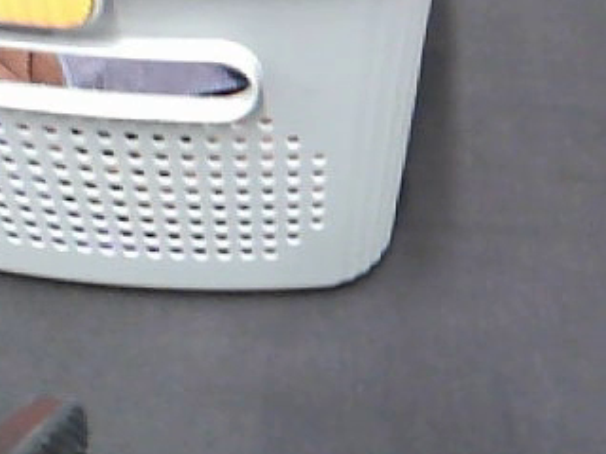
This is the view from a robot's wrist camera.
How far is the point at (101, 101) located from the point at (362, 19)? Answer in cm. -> approx. 10.0 centimetres
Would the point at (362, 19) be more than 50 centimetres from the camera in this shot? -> no
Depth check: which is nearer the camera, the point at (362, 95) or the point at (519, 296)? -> the point at (362, 95)
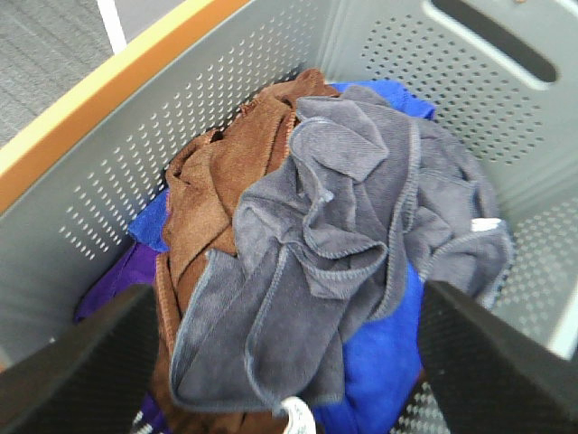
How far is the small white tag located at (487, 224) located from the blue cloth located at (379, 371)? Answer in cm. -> approx. 15.2 centimetres
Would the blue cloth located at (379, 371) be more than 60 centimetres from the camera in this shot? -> no
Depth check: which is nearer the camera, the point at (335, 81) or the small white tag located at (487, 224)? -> the small white tag located at (487, 224)
